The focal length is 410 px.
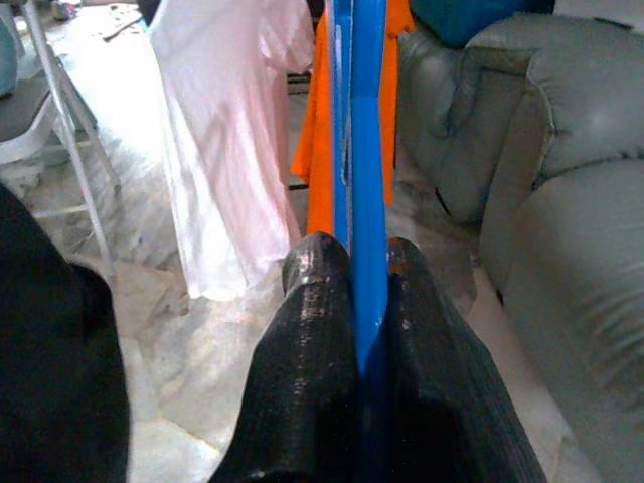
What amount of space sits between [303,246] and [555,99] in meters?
0.73

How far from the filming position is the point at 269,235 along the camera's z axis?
2.778 ft

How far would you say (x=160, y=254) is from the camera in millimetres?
1046

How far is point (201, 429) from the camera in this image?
2.554 feet

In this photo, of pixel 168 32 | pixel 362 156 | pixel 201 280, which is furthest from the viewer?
pixel 201 280

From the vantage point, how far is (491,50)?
81.1cm

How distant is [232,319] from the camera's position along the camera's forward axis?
926 millimetres

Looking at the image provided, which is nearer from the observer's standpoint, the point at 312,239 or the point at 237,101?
the point at 312,239

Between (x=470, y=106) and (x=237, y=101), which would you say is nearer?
(x=237, y=101)

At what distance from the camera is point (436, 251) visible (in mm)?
1062

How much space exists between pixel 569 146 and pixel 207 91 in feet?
1.88

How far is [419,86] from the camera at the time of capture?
3.351ft

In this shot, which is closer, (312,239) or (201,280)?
(312,239)

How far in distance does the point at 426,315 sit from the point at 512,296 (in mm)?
849

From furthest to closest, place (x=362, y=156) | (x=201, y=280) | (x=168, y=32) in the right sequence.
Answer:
(x=201, y=280)
(x=168, y=32)
(x=362, y=156)

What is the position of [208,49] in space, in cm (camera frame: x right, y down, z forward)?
(-16.5, -27.0, 56.2)

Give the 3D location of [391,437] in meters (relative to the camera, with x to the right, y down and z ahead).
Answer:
(0.010, 0.030, 0.061)

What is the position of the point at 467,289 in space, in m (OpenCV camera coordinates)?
(0.345, 0.117, 0.980)

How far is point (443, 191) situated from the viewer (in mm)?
1071

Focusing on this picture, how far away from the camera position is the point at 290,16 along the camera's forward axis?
2.225 feet

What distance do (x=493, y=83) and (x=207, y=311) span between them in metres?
0.80

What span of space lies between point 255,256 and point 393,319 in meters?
0.80

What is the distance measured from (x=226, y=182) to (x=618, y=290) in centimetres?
60.9
